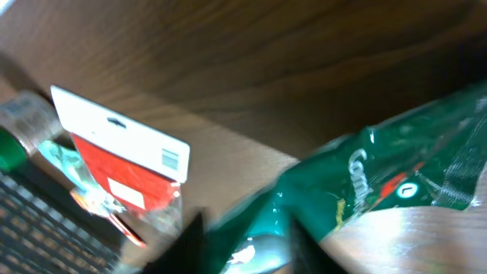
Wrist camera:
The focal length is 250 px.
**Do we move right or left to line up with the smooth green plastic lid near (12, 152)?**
left

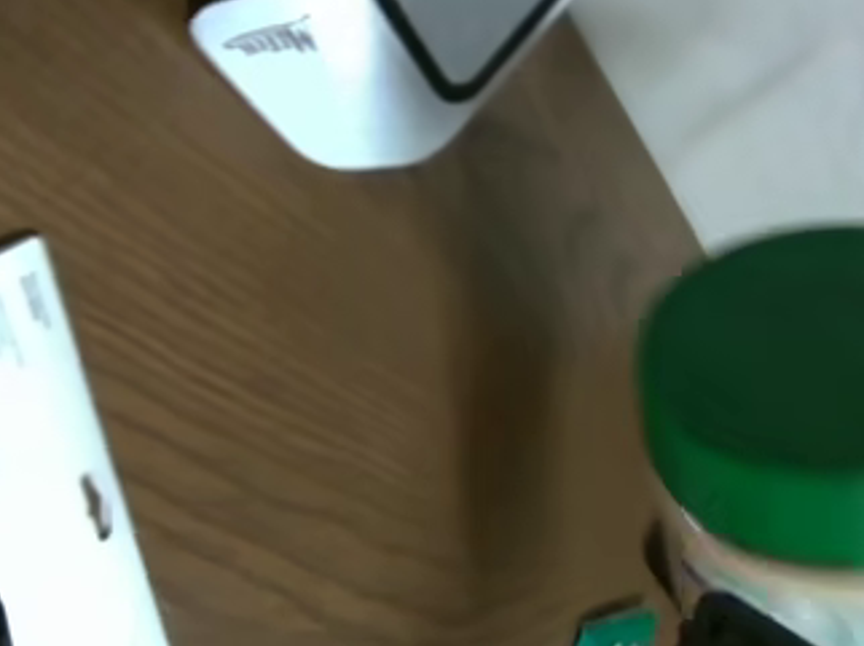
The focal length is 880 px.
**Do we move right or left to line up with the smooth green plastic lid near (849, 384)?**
right

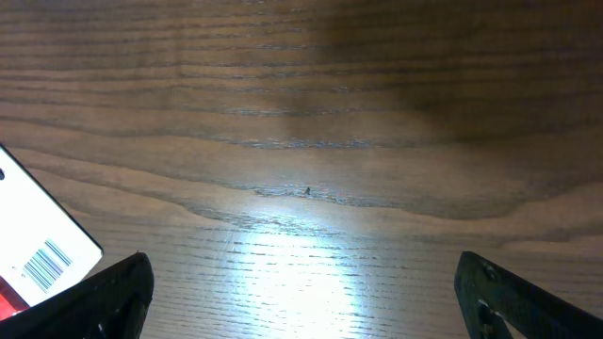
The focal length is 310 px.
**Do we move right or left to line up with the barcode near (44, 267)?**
left

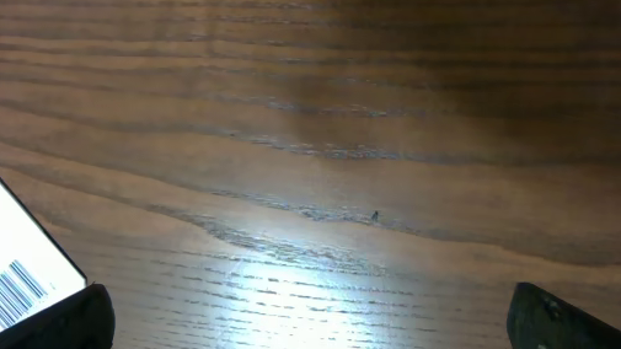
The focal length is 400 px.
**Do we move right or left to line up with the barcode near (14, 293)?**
left

